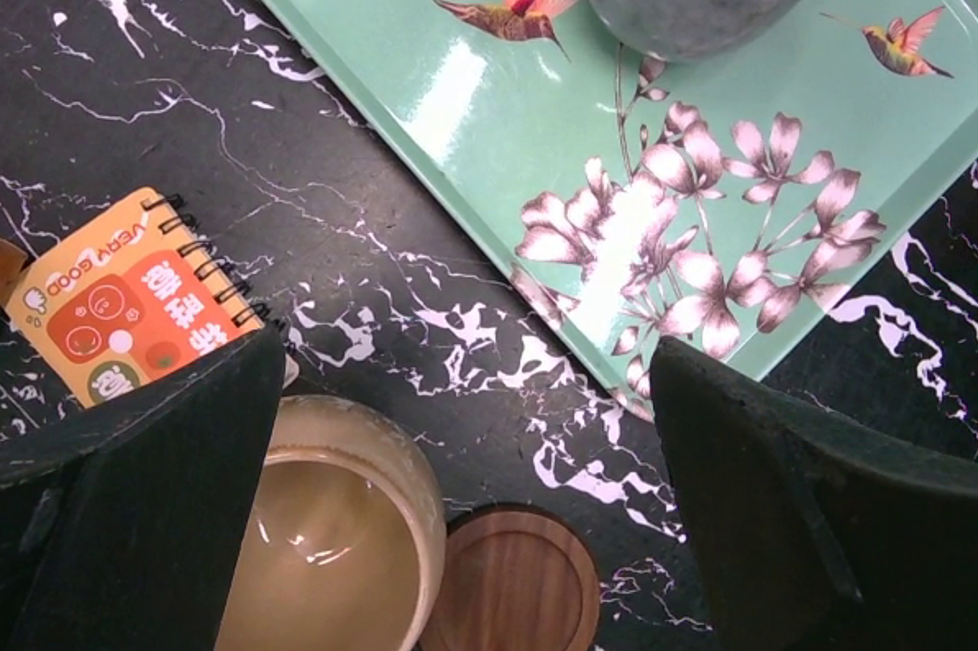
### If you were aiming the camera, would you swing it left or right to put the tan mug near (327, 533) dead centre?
left

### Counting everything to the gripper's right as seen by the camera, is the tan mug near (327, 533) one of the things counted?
no

